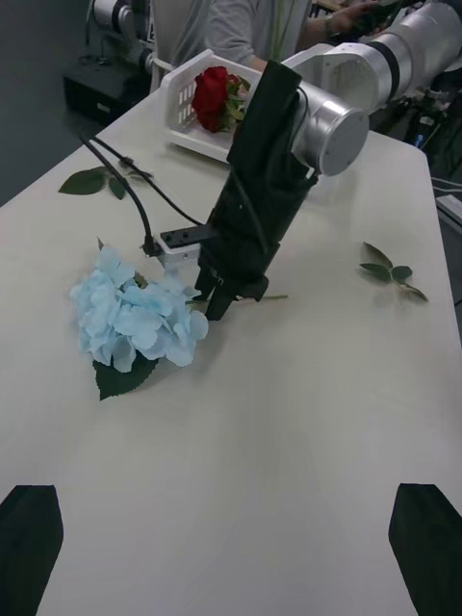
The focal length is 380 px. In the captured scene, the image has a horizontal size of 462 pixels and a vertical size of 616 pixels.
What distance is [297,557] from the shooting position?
0.35 m

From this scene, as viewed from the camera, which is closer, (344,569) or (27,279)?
(344,569)

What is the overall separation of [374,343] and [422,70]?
0.34m

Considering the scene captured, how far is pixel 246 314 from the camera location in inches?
20.61

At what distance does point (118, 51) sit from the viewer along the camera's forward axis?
221.2 centimetres

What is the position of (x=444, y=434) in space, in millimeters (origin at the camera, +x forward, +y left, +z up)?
(470, -270, -159)

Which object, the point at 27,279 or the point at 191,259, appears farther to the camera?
the point at 27,279

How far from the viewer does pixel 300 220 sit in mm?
697

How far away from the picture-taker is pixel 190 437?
397mm

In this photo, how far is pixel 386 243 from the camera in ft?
2.34

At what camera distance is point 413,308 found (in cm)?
61.0

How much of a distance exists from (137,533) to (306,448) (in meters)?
0.19

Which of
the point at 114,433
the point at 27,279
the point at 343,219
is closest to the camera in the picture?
the point at 114,433

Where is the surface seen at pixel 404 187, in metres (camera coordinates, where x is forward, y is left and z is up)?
(0.885, -0.415, 0.287)

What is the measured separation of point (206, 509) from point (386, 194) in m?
0.76

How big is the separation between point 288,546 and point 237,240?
0.31m

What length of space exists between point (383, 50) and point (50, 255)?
46.7 centimetres

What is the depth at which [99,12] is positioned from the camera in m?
1.84

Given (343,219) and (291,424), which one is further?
(343,219)

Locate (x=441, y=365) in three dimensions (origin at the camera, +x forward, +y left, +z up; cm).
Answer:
(54.5, -30.9, -8.3)

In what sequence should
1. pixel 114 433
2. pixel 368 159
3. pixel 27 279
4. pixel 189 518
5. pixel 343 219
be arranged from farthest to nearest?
pixel 368 159
pixel 343 219
pixel 27 279
pixel 114 433
pixel 189 518

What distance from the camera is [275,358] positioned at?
48.7 cm

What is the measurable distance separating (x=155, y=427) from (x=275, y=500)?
14.2cm
